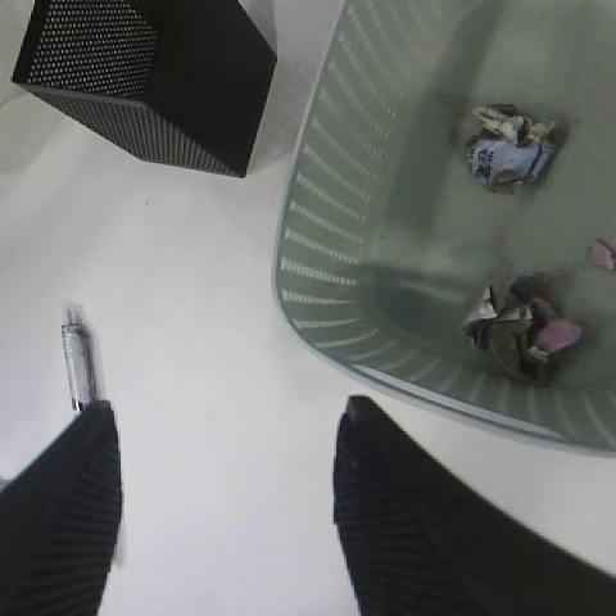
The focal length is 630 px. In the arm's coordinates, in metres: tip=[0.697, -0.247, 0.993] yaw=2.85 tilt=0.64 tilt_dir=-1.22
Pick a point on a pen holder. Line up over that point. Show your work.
Pen holder: pixel (167, 77)
Spot straight below the gripper: (342, 377)
Offset right in the picture ~ -0.070 m
Offset up in the picture ~ 0.120 m
Picture right, in the arm's axes = (cos(yaw), sin(yaw)) = (cos(2.85), sin(2.85)) = (-0.958, 0.287)
Picture up, in the arm's axes = (-sin(yaw), cos(yaw)) = (-0.287, -0.958)
Move = offset right * picture right + offset up * picture up = -0.070 * (-0.958, 0.287) + 0.120 * (-0.287, -0.958) = (0.033, -0.135) m
New position = tip + move = (0.697, -0.247) + (0.033, -0.135) = (0.730, -0.382) m
Distance to move = sqrt(0.033**2 + (-0.135)**2) = 0.139 m
Lined up before moving (within 0.02 m)? 0.139 >= 0.02, so no
